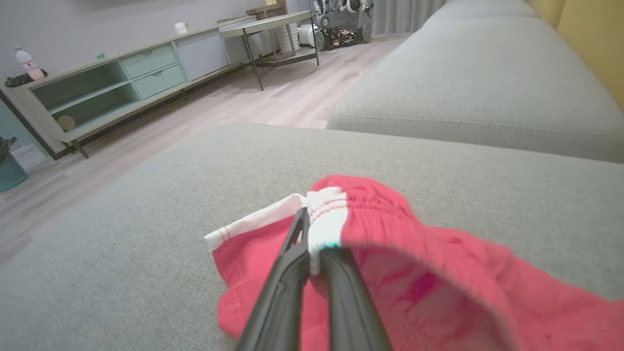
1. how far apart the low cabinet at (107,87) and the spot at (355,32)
~256.4 cm
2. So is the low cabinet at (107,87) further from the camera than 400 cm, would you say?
Nope
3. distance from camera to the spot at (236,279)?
~19.4 cm
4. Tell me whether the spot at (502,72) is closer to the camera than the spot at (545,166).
Nope
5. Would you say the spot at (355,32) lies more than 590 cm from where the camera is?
Nope
